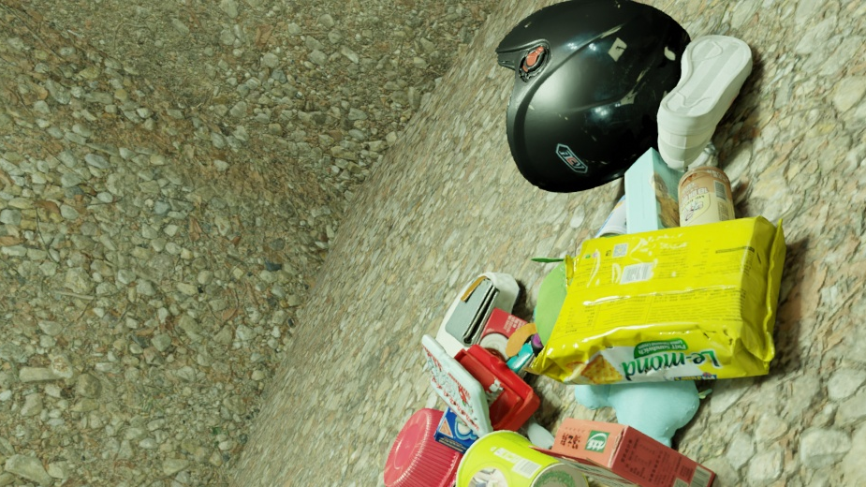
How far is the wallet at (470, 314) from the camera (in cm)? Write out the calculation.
Edges: (488, 277), (455, 338)
Physical span across the line of sight ≈ 10.4 cm
Span in the image = √((488 - 455)² + (338 - 277)²) = 69 px
Focal length ≈ 860 px
Distance = focal length × physical span / span in the image = 860 × 10.4 / 69 = 129.6 cm
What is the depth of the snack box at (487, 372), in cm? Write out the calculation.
Edges: (493, 307), (493, 431)
Physical span across the line of sight ≈ 17.7 cm
Span in the image = 431 - 307 = 124 px
Distance = focal length × physical span / span in the image = 860 × 17.7 / 124 = 122.8 cm
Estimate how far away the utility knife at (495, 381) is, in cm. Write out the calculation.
Edges: (473, 345), (519, 429)
Physical span across the line of sight ≈ 13.0 cm
Span in the image = √((519 - 473)² + (429 - 345)²) = 96 px
Distance = focal length × physical span / span in the image = 860 × 13.0 / 96 = 116.5 cm
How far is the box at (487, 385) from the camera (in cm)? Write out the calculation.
Edges: (423, 336), (521, 426)
Physical span across the line of sight ≈ 17.0 cm
Span in the image = √((521 - 423)² + (426 - 336)²) = 133 px
Distance = focal length × physical span / span in the image = 860 × 17.0 / 133 = 109.9 cm
